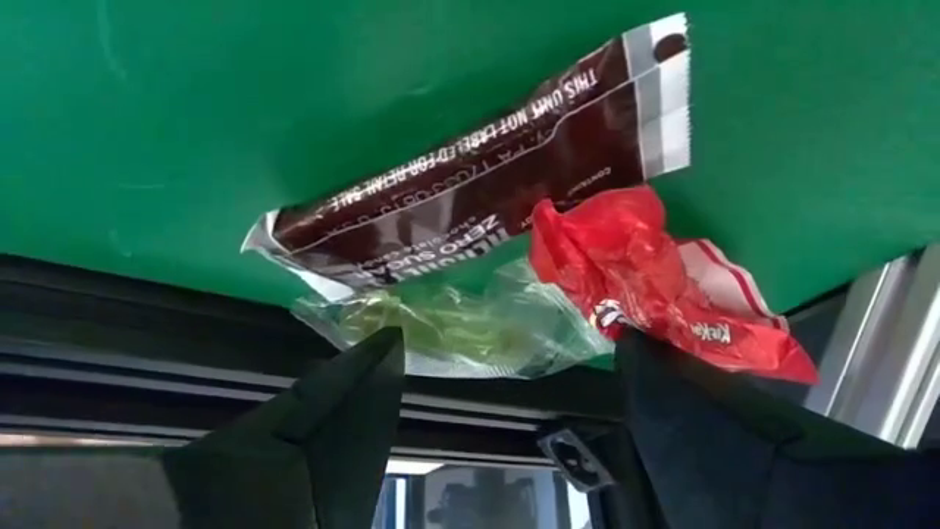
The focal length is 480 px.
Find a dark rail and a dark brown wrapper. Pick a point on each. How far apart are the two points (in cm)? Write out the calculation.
Dark rail: pixel (178, 315), depth ≈ 10.7 cm
Dark brown wrapper: pixel (485, 163), depth ≈ 7.1 cm
Gap in the image plane ≈ 7.3 cm
Depth gap = 10.7 − 7.1 = 3.6 cm
Total distance = √(gap in the image plane² + depth gap²) = √(7.3² + 3.6²) = 8.1 cm
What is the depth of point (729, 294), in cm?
9.4
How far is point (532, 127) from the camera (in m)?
0.067
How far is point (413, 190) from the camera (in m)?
0.076
